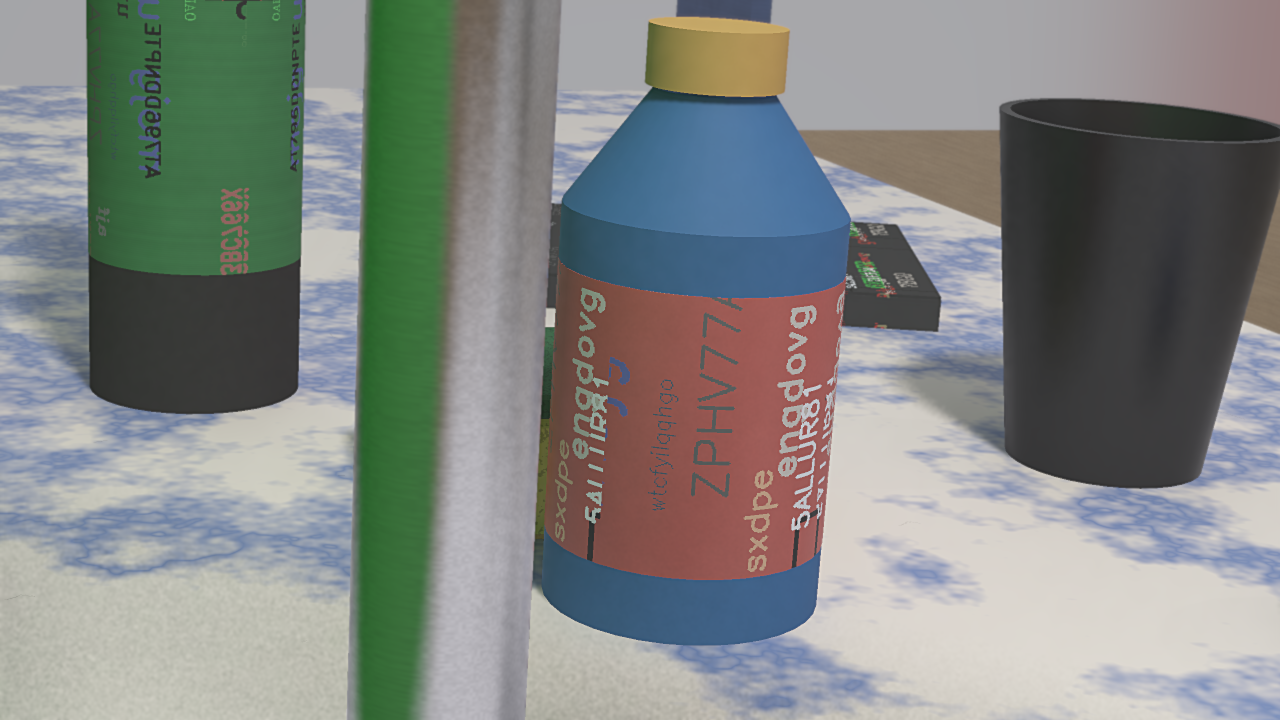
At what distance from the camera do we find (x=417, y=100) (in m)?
0.18

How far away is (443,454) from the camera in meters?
0.19

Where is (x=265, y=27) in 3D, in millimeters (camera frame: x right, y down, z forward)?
(-102, -90, 554)

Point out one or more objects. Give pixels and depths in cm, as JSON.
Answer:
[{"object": "bottle", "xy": [696, 354], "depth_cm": 41.8}]

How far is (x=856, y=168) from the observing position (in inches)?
201.22

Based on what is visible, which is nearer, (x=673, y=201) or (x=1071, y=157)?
(x=673, y=201)

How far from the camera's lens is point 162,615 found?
0.43m

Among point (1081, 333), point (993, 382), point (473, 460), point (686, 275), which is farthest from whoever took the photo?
point (993, 382)

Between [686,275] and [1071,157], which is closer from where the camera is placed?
[686,275]

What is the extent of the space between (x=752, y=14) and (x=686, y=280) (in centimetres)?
289.7

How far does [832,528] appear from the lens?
51.2 centimetres

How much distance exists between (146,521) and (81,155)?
50.6 cm

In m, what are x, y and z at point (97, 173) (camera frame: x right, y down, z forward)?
(-0.150, -0.052, 0.565)

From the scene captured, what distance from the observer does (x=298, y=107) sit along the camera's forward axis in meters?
0.57

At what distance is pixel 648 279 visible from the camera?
416mm

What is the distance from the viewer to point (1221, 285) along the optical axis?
1.779 feet

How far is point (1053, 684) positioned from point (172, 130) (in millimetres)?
278

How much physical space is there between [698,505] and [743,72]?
0.296 ft
